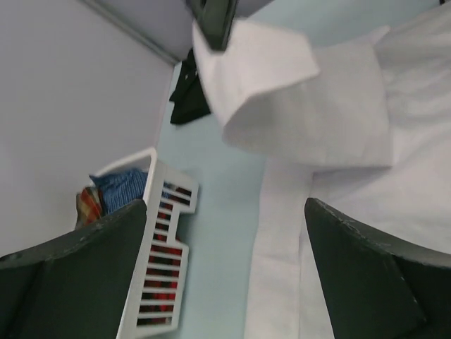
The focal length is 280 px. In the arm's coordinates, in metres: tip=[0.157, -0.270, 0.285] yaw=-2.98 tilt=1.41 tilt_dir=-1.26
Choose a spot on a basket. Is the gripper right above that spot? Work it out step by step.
Basket: pixel (152, 307)
Going straight down, the gripper lands at: (375, 260)
Gap right in the picture ≈ -0.364 m
Gap up in the picture ≈ -0.046 m
Picture right, in the arm's axes = (cos(yaw), sin(yaw)) = (cos(-2.98), sin(-2.98)) = (-0.987, -0.161)
Picture up, in the arm's axes = (-sin(yaw), cos(yaw)) = (0.161, -0.987)
Move = gap right × picture right + gap up × picture up = -0.364 × (-0.987, -0.161) + (-0.046) × (0.161, -0.987) = (0.352, 0.104) m
Target = tip + move = (0.157, -0.270) + (0.352, 0.104) = (0.509, -0.166) m
Distance to move = √(0.352² + 0.104²) = 0.367 m
Lined up (within 0.02 m)? 0.367 ≥ 0.02, so no
